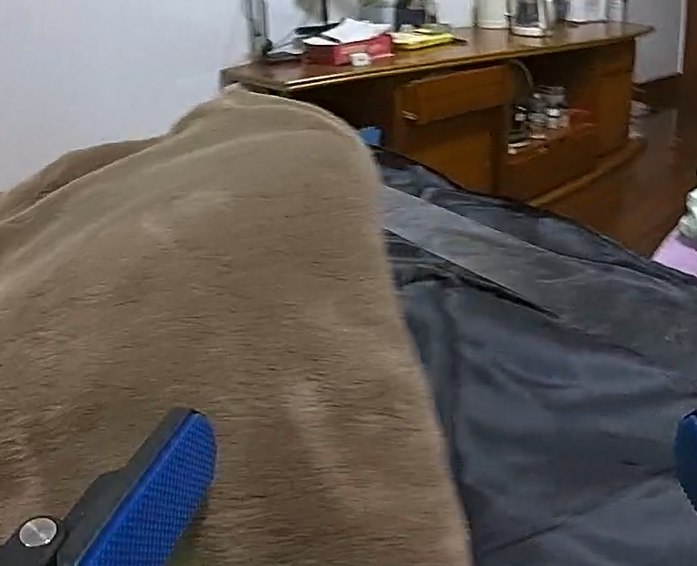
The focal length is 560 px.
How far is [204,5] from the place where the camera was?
1.39m

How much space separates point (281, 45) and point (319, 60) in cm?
23.1

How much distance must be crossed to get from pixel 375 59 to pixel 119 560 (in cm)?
148.7

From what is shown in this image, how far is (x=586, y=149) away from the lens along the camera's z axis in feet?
6.25

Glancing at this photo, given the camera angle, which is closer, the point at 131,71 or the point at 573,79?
the point at 131,71

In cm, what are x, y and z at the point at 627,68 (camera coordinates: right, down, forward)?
(115.2, -90.5, 203.4)

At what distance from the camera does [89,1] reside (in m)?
1.21

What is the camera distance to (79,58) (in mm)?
1266

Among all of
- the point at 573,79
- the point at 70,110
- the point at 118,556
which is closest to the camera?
the point at 118,556

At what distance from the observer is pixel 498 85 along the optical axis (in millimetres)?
1538

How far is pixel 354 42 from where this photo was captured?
4.478 ft

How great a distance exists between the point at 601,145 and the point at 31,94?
1946mm

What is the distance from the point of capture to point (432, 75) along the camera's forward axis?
1.42 m

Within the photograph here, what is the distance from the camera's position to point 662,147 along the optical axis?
2122mm

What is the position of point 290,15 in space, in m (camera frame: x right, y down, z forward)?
(-0.195, -0.780, 1.532)

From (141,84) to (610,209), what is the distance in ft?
4.88

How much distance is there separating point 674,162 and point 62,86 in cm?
221.7

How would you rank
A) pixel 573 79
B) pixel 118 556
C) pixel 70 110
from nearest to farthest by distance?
pixel 118 556 → pixel 70 110 → pixel 573 79

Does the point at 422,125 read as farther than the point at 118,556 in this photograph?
Yes

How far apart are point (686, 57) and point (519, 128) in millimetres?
2223

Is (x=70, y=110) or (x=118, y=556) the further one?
(x=70, y=110)

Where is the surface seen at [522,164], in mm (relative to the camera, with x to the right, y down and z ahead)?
(551, -378, 1714)

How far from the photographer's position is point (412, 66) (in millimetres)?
1380
